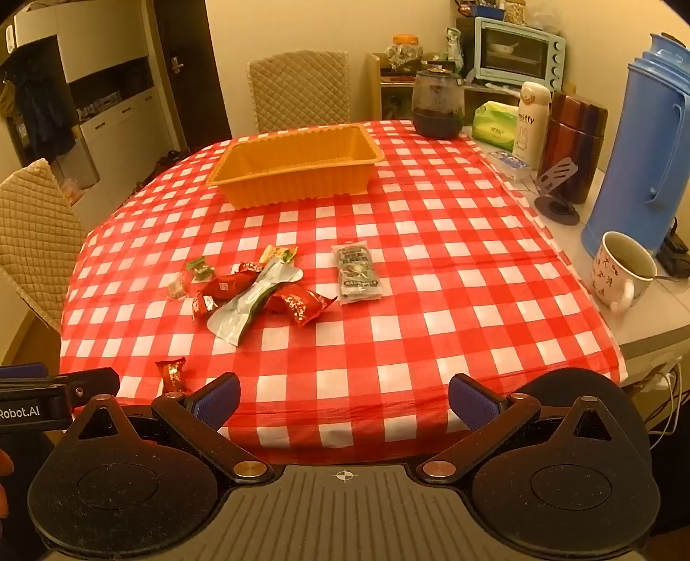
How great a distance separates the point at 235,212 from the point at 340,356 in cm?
33.0

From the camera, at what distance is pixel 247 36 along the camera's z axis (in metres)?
1.12

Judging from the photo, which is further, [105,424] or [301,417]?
[301,417]

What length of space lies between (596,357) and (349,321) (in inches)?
10.84

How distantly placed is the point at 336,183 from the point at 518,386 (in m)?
0.38

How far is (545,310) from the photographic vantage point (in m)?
0.32

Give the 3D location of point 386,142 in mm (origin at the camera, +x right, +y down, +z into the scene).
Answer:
(92, -347, 658)

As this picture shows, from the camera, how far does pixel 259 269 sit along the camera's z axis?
0.37 metres

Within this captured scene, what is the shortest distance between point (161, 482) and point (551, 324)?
36.5 centimetres

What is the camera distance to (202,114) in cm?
273.4

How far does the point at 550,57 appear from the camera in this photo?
2.920 ft

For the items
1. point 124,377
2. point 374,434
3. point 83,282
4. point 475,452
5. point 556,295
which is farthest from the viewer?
point 83,282

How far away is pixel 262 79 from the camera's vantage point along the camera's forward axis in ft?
3.64

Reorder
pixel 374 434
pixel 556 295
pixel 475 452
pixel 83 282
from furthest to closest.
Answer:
1. pixel 83 282
2. pixel 556 295
3. pixel 374 434
4. pixel 475 452

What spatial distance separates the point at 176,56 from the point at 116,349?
3.45m

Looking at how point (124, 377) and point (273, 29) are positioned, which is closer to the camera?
point (124, 377)

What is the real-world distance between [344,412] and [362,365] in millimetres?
49

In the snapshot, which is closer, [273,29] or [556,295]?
[556,295]

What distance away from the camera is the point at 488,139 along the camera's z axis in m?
0.65

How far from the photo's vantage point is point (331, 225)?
0.45 metres

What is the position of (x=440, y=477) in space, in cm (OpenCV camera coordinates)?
(1.9, 3.5, 5.4)

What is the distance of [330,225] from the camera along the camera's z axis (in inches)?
17.59

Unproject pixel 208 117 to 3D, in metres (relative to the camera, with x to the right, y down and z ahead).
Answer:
(-1.416, -1.881, 2.757)
